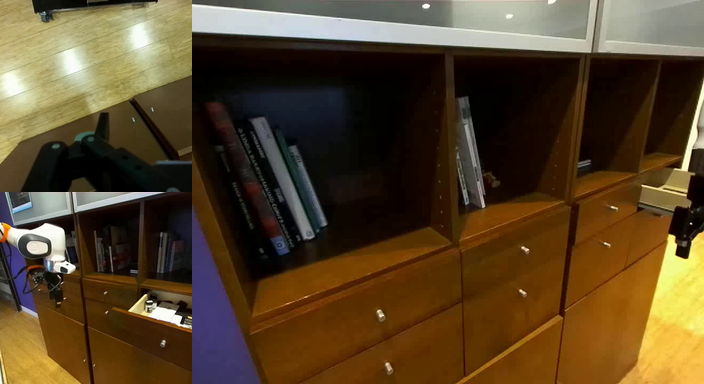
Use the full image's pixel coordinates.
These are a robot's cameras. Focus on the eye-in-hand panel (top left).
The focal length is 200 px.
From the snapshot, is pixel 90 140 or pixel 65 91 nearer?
pixel 90 140

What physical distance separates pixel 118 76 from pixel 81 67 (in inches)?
3.98

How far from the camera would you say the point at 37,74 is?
0.521 m

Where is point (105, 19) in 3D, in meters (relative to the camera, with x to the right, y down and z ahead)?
(0.024, -0.191, 0.490)

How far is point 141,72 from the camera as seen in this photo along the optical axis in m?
0.518

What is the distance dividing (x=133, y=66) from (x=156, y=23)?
0.408 feet

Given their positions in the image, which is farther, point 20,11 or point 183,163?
point 20,11

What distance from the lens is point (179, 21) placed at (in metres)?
0.488

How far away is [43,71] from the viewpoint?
1.706 feet

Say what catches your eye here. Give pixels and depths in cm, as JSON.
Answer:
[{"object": "small wheel", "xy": [45, 17], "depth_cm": 45.9}, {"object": "yellow wood floor", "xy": [59, 39], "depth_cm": 50.2}]

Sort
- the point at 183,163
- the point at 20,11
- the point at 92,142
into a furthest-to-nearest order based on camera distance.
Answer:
the point at 20,11 → the point at 92,142 → the point at 183,163

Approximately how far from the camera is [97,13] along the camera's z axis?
486 millimetres

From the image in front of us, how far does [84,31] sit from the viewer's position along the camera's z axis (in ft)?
1.632

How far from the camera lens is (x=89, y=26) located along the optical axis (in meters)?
0.494

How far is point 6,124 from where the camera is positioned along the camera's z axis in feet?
1.808

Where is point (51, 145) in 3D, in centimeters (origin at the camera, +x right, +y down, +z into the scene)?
(-2.4, 2.7, 11.2)

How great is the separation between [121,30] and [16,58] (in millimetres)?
270

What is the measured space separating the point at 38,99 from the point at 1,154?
185 mm
